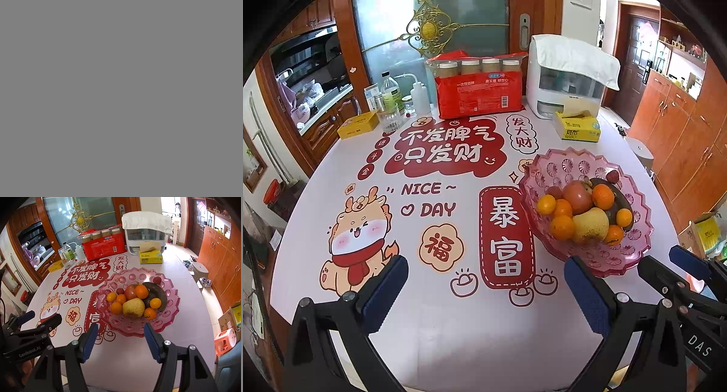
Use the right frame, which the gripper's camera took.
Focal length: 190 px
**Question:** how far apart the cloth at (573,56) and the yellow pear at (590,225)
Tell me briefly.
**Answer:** ~477 millimetres

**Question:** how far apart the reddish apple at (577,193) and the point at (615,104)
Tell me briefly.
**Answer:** ~3248 millimetres

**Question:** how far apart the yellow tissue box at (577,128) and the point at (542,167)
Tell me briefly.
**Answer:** ~239 millimetres

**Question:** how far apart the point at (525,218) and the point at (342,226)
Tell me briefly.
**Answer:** ~408 millimetres

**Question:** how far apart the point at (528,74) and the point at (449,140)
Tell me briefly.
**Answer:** ~362 millimetres

